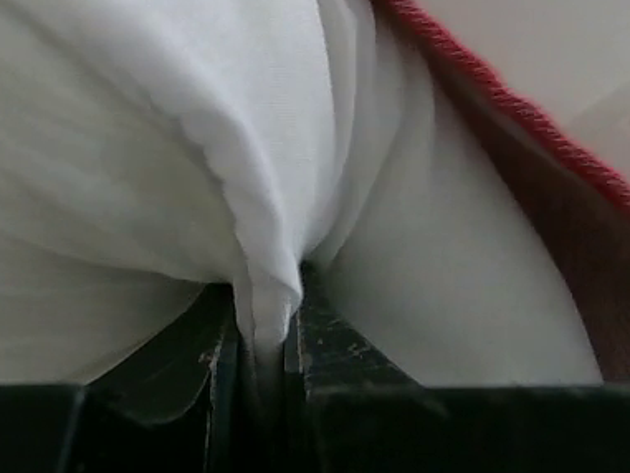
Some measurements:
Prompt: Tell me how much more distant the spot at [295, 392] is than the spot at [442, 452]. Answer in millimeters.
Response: ~45mm.

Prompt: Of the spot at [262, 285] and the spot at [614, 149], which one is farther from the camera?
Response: The spot at [614, 149].

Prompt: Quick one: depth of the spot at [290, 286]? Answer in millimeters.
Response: ~111mm.

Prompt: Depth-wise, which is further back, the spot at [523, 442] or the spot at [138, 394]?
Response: The spot at [138, 394].

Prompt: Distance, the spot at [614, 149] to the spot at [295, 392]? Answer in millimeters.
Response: ~894mm.

